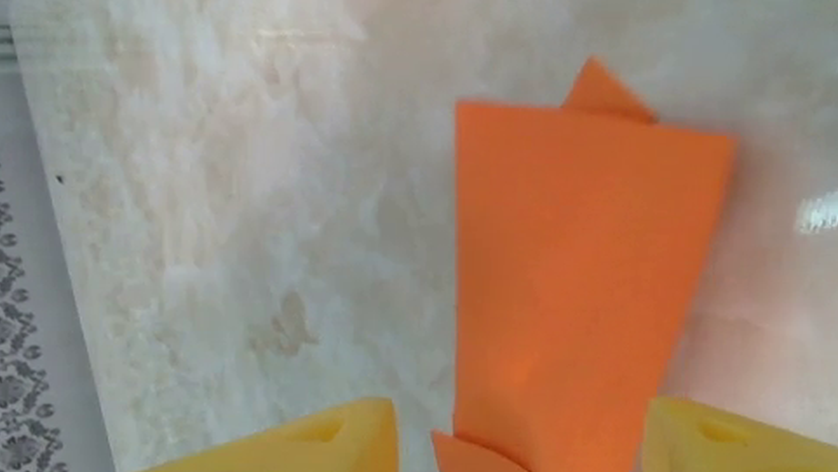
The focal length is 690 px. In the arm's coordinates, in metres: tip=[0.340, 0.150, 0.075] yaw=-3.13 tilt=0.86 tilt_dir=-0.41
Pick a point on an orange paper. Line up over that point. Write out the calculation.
Orange paper: at (589, 202)
Spot straight below the gripper: (760, 312)
Gap right in the image ≈ -0.041 m
Gap up in the image ≈ 0.018 m
Image right, in the arm's axes = (cos(yaw), sin(yaw)) = (cos(-3.13), sin(-3.13)) = (-1.000, -0.012)
Image up, in the arm's axes = (-sin(yaw), cos(yaw)) = (0.012, -1.000)
Move = gap right * image right + gap up * image up = -0.041 * (-1.000, -0.012) + 0.018 * (0.012, -1.000) = (0.041, -0.018) m
Target = tip + move = (0.340, 0.150) + (0.041, -0.018) = (0.381, 0.132) m
Distance to move = sqrt(0.041^2 + (-0.018)^2) = 0.045 m
Lined up before the move (within 0.02 m)? 0.045 >= 0.02, so no
